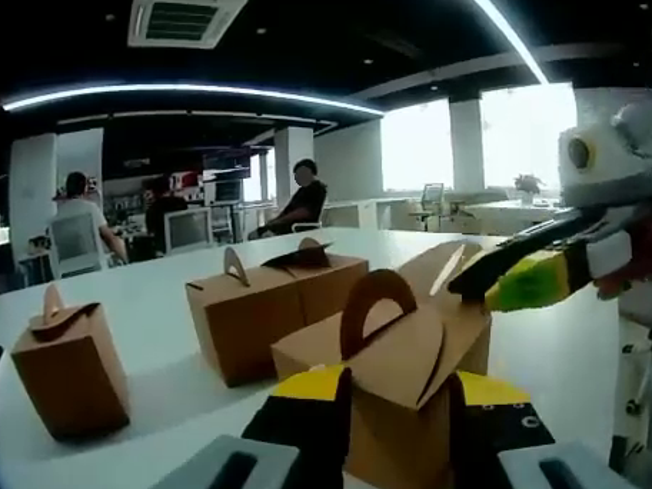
Where along the depth axis is the brown paper box at pixel [392, 418], counting from the camera in inches?
4.2 in
From this vantage point, how far off is the white table at pixel [564, 325] in inches?
10.2 in
What's the spatial distance between the spot at pixel [250, 140] and the brown paper box at pixel [392, 418] in inches?
255.2 in
